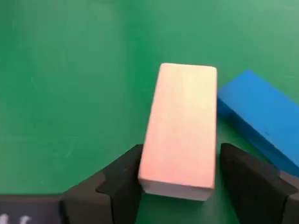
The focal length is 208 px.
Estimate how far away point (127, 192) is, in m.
0.072
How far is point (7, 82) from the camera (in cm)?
14.3
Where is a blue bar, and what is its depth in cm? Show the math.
Location: (276, 129)
Edges: (257, 149), (293, 101)
Size in pixels = √((293 - 257)² + (149 - 101)²) = 60 px
True size ≈ 3.1 cm
Depth = focal length × true size / size in pixels = 208 × 3.1 / 60 = 10.7 cm
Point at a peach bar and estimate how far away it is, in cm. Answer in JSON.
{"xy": [181, 122], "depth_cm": 8.9}
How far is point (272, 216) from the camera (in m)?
0.063
